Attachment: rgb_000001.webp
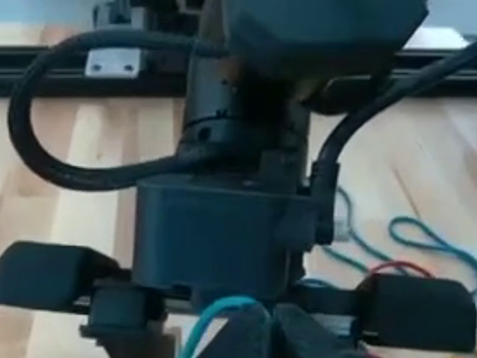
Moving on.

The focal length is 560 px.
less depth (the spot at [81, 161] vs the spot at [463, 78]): the spot at [81, 161]
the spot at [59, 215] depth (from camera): 40 cm
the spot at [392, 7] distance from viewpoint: 17 cm
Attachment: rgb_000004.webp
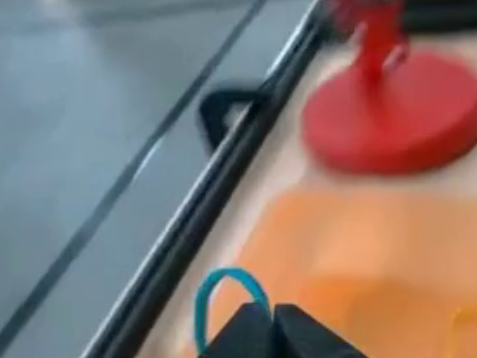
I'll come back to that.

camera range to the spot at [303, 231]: 35 cm
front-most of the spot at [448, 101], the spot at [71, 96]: the spot at [448, 101]
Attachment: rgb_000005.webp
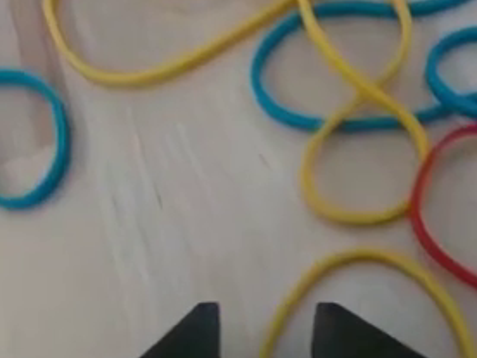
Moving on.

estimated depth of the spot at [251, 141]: 13 cm
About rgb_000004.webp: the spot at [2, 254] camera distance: 201 cm
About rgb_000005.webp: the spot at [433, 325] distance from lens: 11 cm
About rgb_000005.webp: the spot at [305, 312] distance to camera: 11 cm
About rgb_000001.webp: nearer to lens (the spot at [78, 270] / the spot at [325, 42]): the spot at [325, 42]
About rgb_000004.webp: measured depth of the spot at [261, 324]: 9 cm
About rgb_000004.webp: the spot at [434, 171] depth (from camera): 41 cm
